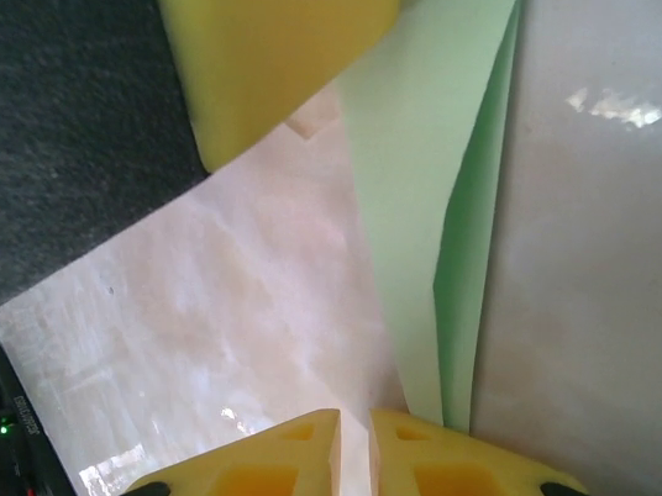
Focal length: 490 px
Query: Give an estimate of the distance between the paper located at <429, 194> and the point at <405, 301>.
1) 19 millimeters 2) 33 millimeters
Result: 1
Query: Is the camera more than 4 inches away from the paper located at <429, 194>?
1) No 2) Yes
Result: 1
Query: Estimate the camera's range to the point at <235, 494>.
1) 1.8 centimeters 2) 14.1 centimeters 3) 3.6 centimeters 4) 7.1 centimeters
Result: 4
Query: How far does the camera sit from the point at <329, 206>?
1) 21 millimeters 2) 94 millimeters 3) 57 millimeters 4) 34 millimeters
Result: 2
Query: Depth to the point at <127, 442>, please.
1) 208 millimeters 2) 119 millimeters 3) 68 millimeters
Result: 1
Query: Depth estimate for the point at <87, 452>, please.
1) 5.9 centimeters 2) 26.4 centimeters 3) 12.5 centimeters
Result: 2
